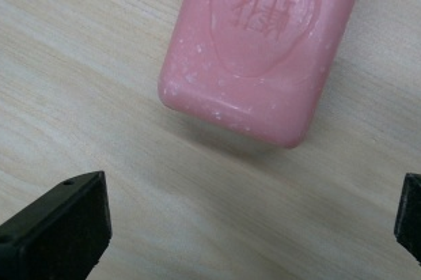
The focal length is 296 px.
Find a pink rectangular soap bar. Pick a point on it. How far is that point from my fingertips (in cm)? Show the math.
Where the fingertips would meet: at (249, 180), depth ≈ 11.2 cm
Pink rectangular soap bar: at (255, 64), depth ≈ 9.0 cm
Ahead = object depth - fingertip depth = 9.0 - 11.2 = -2.2 cm
Right of the fingertips ≈ 0.0 cm
Down from the fingertips ≈ -3.7 cm
Total distance = √(ahead² + right² + down²) = √((-2.2)² + 0.0² + (-3.7)²) = 4.3 cm
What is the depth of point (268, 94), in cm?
9.1
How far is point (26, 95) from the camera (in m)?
0.13
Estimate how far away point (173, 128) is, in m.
0.12
